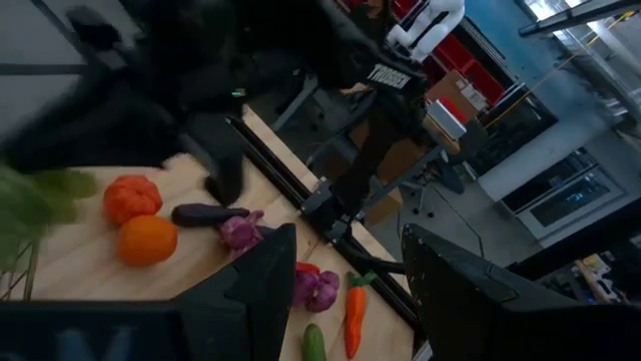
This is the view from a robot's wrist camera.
Of the spot at <16, 109> and the spot at <55, 296>, the one sitting further away is the spot at <16, 109>.
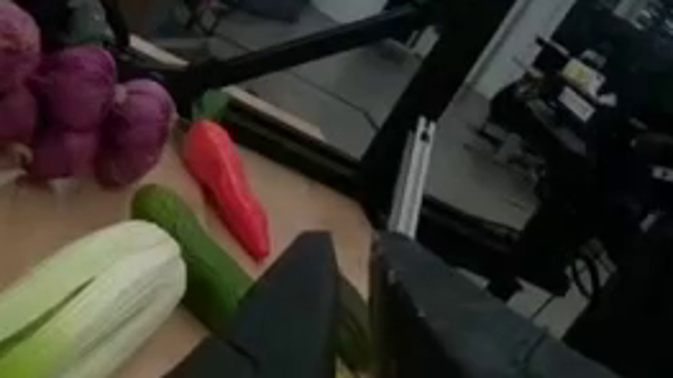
Of the spot at <83, 190> and the spot at <420, 141>, the one sitting further away is the spot at <420, 141>.
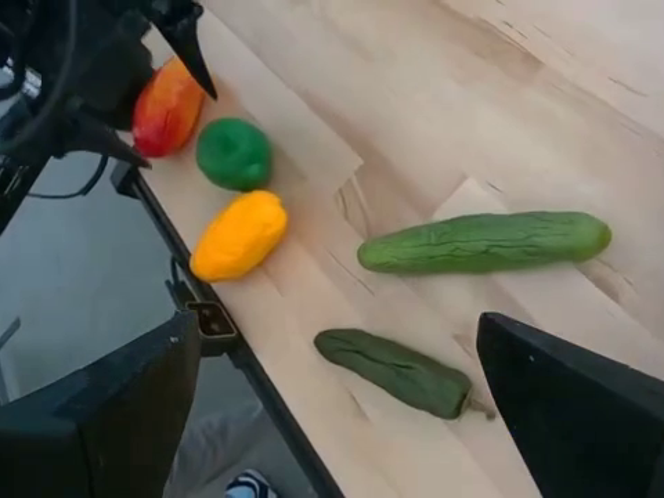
Of the spot at <10, 234> and the spot at <199, 127>, the one sitting further away is the spot at <10, 234>.
